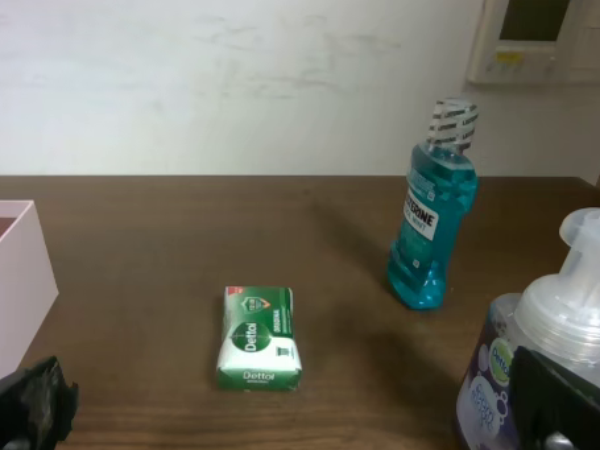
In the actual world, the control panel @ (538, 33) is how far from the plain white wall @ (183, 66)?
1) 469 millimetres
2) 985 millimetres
1)
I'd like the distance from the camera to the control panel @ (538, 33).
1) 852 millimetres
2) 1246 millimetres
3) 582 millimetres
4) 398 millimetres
3)
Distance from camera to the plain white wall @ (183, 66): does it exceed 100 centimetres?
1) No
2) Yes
1)
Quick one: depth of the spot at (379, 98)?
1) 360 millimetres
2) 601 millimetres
2)
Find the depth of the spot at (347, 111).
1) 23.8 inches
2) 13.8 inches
1)
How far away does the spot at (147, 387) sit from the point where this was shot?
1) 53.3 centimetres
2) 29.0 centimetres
2)
